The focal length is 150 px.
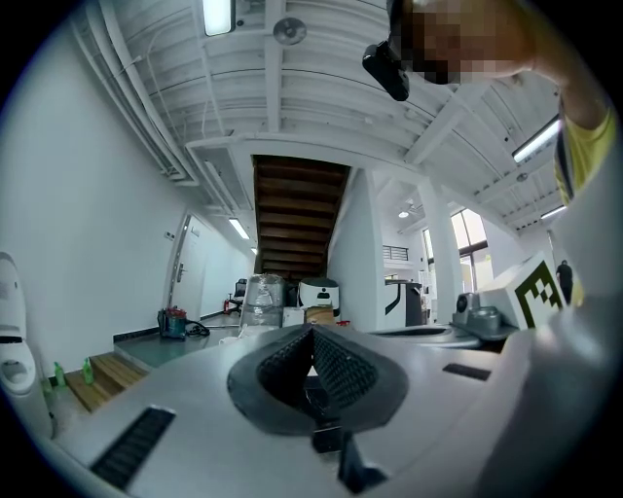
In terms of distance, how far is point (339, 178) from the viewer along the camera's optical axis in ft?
6.189

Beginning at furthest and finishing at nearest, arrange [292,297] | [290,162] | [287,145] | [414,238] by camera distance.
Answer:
[414,238] > [292,297] > [290,162] > [287,145]

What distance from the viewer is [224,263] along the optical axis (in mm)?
3847

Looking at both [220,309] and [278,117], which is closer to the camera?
[278,117]

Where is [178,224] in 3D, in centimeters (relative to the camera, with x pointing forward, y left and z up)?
(193.7, 221.7, 41.9)

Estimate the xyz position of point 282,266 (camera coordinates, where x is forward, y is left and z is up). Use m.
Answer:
(2.972, 0.594, -0.367)

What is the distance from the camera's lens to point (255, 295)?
1819mm

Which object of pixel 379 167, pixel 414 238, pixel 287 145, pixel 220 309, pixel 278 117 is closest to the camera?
pixel 278 117

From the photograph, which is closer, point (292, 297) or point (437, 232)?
point (437, 232)

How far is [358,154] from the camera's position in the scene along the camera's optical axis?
1438 mm

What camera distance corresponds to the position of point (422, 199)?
1659 millimetres

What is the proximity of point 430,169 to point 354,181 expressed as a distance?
113.6 centimetres

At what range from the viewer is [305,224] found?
2308 millimetres

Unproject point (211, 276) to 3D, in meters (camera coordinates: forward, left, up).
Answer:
(3.174, 2.455, -0.677)

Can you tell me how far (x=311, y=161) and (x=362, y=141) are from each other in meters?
0.698

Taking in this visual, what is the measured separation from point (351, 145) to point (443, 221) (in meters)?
1.366

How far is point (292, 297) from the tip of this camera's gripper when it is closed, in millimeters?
2542

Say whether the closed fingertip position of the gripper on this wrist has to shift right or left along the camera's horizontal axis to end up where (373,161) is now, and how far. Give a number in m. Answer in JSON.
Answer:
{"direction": "right", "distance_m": 0.723}

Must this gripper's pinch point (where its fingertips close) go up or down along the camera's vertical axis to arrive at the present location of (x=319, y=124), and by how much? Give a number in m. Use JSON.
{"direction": "up", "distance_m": 1.449}

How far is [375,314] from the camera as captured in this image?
1204 mm

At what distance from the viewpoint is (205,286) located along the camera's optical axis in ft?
9.587

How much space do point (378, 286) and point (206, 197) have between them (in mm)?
3295

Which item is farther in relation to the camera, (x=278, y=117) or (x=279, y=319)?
(x=279, y=319)

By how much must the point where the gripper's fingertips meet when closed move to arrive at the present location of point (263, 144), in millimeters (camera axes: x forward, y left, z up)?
(1248, 534, 1200)

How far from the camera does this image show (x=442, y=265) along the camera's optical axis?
4.378 feet

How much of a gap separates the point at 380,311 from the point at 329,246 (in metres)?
1.790

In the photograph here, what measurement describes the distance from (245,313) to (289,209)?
163.3cm
